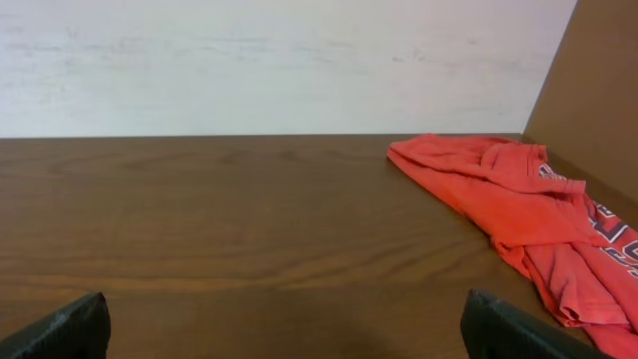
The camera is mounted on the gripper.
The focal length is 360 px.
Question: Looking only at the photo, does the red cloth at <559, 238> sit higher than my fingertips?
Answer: yes

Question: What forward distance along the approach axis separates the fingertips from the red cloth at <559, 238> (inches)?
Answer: 10.0

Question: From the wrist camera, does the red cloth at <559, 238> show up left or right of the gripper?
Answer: right

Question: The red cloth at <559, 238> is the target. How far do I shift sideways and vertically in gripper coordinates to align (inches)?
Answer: right: 11.6, down: 5.3

